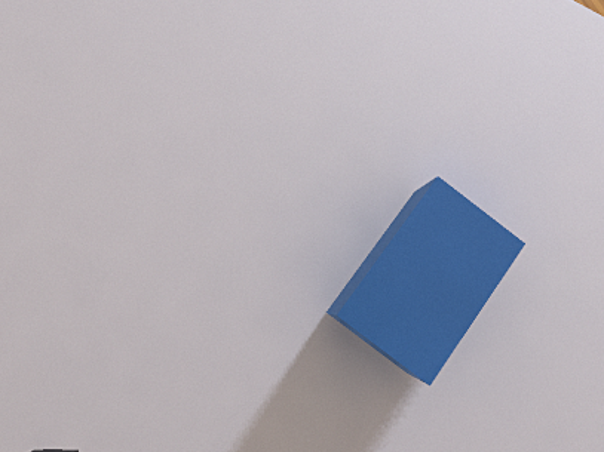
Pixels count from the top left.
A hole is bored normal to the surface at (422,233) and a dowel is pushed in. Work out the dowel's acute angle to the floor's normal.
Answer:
approx. 0 degrees
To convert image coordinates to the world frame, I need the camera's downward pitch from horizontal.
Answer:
approx. 82 degrees
